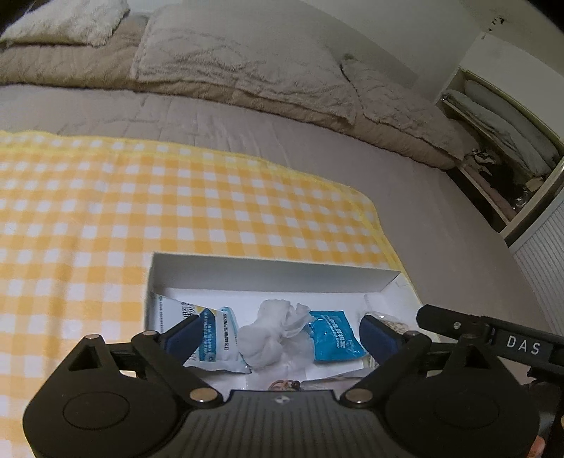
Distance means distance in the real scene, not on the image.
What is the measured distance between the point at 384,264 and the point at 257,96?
55.2cm

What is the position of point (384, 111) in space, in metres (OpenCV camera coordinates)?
(0.379, -0.540, 0.808)

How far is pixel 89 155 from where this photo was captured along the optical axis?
29.2 cm

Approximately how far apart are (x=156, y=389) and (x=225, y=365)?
0.480ft

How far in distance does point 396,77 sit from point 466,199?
0.71m

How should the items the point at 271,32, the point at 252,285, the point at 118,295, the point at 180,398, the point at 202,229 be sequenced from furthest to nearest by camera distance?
1. the point at 271,32
2. the point at 202,229
3. the point at 252,285
4. the point at 118,295
5. the point at 180,398

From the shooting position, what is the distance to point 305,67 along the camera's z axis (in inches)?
26.04

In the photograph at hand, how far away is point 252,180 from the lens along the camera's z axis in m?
0.41

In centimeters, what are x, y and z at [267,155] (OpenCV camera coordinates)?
(-2.7, -19.8, 48.7)

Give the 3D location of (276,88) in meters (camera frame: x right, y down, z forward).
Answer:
(-0.015, -0.476, 0.632)

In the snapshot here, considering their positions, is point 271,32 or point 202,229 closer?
point 202,229

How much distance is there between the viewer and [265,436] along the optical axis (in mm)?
47

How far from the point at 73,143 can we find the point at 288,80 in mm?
595

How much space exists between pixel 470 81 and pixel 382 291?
4.992 feet

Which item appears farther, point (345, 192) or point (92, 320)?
point (345, 192)

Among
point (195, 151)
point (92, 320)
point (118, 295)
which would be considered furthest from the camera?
point (195, 151)

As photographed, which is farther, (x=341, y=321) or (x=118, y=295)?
(x=341, y=321)

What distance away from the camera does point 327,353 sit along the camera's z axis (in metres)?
0.24

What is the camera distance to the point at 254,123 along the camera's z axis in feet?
1.90

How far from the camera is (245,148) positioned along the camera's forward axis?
0.47m

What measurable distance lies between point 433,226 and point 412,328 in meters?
0.43

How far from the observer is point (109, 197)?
0.27m

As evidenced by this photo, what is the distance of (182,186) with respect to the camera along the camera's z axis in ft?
1.09
